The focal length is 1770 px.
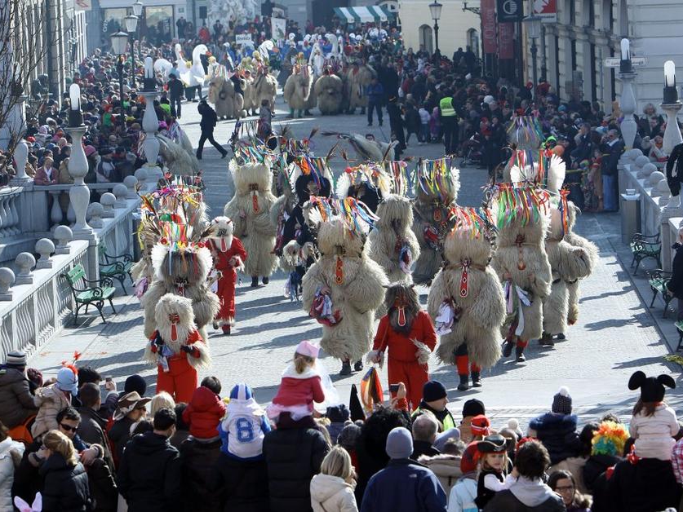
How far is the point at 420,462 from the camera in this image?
1089 cm

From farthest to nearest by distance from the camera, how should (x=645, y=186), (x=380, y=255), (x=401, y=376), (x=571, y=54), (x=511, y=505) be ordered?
(x=571, y=54) > (x=645, y=186) > (x=380, y=255) > (x=401, y=376) > (x=511, y=505)

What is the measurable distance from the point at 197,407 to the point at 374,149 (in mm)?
14742

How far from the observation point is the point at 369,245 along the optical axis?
2019cm

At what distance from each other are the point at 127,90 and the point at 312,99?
15.9 feet

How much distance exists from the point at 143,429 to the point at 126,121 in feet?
79.0

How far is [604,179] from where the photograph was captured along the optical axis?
28890mm

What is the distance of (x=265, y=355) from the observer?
64.2 ft

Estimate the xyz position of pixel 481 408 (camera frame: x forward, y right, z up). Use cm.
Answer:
(1206, 96, -104)

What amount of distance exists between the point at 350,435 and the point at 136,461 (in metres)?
1.39

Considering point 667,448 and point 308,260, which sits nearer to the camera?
point 667,448

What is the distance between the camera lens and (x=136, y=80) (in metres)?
54.6

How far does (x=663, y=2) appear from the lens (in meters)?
35.5

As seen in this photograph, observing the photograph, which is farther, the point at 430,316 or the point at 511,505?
the point at 430,316

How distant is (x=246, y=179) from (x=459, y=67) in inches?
1017

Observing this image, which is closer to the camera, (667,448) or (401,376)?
(667,448)

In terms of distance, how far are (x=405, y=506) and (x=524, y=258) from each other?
28.2 feet

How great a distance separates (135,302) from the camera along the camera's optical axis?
23591mm

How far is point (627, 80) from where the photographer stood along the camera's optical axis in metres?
29.1

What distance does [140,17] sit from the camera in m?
77.9

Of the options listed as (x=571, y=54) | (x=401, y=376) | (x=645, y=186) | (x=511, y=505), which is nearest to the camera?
(x=511, y=505)

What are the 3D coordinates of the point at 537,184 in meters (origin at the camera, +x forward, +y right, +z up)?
(19.77, 2.19, 0.80)

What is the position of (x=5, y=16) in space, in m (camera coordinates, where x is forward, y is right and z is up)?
(23.19, -4.42, 3.15)
